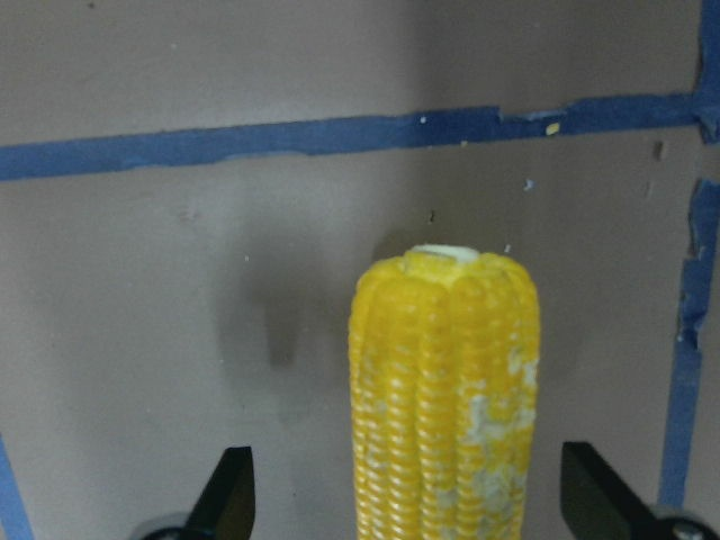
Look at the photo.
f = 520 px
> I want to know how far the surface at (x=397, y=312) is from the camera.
12.8 centimeters.
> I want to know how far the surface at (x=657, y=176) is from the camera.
15.8 centimeters.
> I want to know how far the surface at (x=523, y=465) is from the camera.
13.9 centimeters.
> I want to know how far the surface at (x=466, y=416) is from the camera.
12.8 centimeters.
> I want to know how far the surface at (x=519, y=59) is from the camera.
14.7 centimeters.
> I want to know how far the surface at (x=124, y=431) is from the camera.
18.1 centimeters.
